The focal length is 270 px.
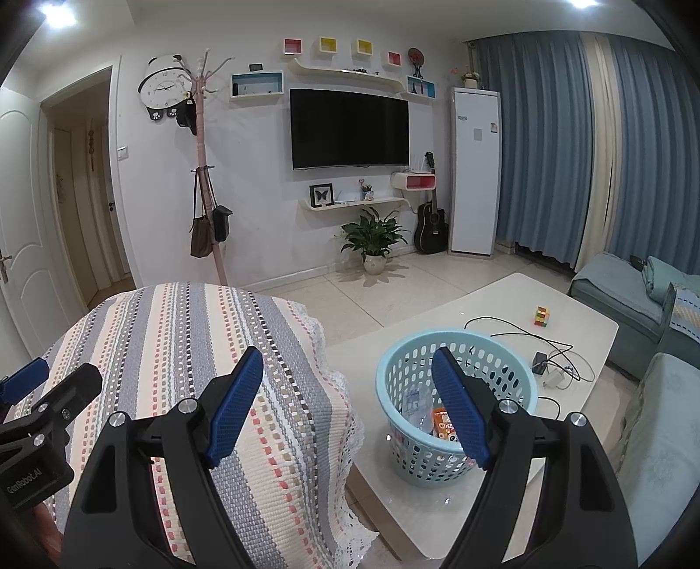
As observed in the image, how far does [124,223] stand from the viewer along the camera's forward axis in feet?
4.236

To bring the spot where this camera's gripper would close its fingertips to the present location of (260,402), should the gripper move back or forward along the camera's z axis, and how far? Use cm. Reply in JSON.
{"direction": "forward", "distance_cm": 11.7}

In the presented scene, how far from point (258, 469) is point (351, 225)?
1.965 m

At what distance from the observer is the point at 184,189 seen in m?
1.438

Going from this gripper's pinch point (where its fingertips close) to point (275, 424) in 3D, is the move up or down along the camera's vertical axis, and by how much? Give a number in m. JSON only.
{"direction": "down", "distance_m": 0.097}

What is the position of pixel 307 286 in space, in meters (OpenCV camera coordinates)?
(-0.318, 0.017, 2.018)

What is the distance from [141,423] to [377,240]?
6.535 feet

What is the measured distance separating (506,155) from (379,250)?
5.446 ft

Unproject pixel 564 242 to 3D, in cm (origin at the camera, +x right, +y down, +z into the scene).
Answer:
(193.2, -37.8, 183.8)

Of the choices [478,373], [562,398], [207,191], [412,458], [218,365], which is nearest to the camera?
[218,365]

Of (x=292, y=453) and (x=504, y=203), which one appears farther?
(x=504, y=203)

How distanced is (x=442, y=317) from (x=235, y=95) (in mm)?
1774

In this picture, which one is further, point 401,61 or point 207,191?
point 401,61

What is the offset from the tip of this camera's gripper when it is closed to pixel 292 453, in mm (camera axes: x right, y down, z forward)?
(-51, 113, 72)

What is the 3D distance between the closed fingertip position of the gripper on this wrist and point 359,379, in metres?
0.605

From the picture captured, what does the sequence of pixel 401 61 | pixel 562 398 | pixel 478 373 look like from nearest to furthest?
pixel 478 373 < pixel 562 398 < pixel 401 61

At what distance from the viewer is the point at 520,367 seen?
36.7cm

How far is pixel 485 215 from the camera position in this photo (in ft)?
7.341

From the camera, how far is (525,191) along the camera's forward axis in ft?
6.821

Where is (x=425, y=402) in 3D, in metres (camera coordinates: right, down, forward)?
(0.131, 0.204, 0.423)

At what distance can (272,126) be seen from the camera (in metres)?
1.564

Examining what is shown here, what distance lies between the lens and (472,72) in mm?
1833

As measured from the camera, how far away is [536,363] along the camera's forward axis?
63.7 centimetres

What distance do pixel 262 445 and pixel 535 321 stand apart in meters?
1.017

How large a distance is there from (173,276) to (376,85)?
2150mm

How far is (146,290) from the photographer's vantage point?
45.5 centimetres

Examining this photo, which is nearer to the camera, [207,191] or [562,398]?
[562,398]
